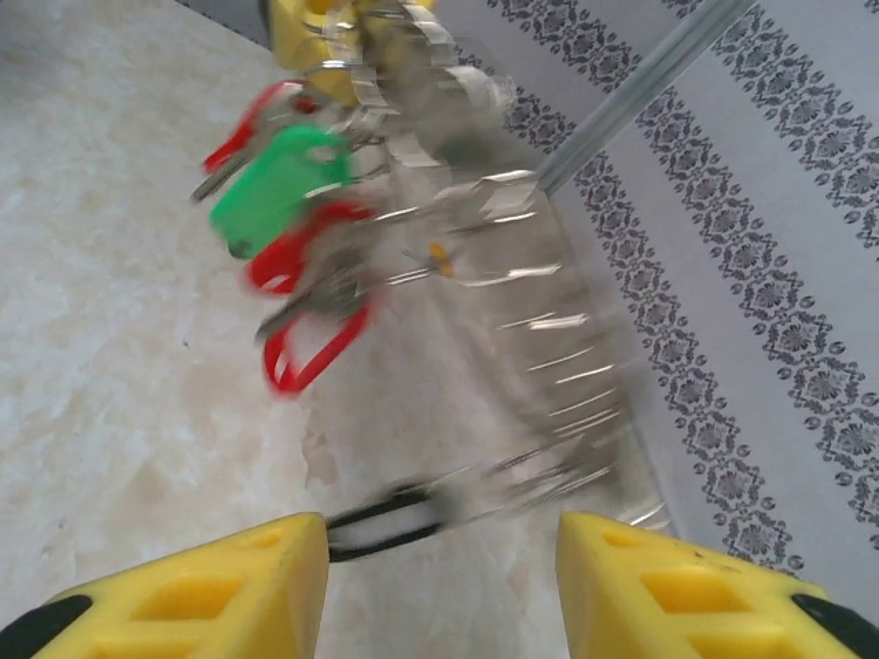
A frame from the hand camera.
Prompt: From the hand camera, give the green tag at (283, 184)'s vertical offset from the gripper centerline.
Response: up: 47 mm

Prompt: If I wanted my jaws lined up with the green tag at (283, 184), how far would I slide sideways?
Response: left: 40 mm

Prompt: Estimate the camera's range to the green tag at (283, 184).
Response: roughly 138 mm

